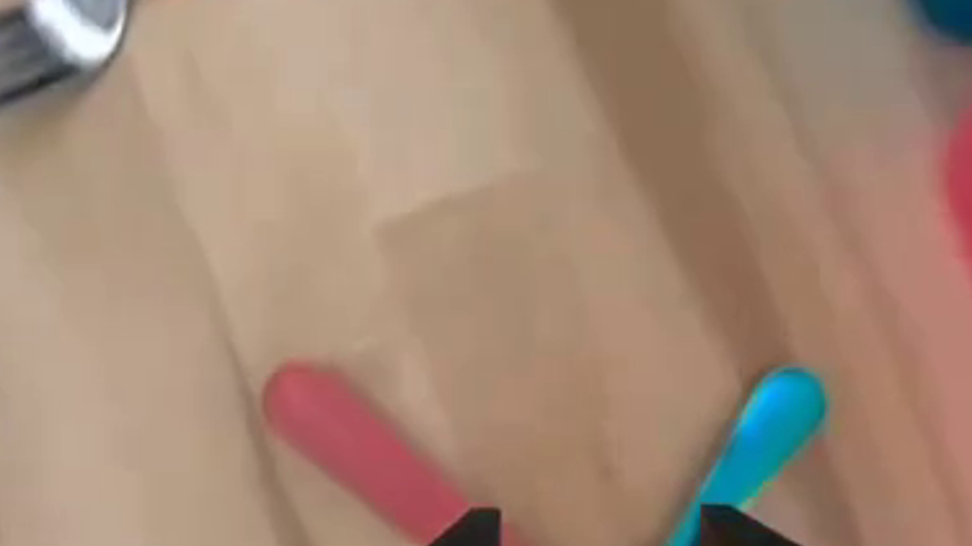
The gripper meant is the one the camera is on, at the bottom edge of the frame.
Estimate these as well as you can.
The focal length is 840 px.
Query: Compute the lateral displacement of the crossed teal-handled forks at pixel 763,436 from the center of the fingertips. [centimeters]
Result: Something like 4.9 centimetres to the right.
Query: So how far away from us is the crossed teal-handled forks at pixel 763,436 in this picture, in centimeters?
Result: 21.3 centimetres from the camera.
Query: Measure how far the red-handled utensil at pixel 381,467 is from the gripper's fingertips. [centimeters]
Result: Distance is 11.2 centimetres.
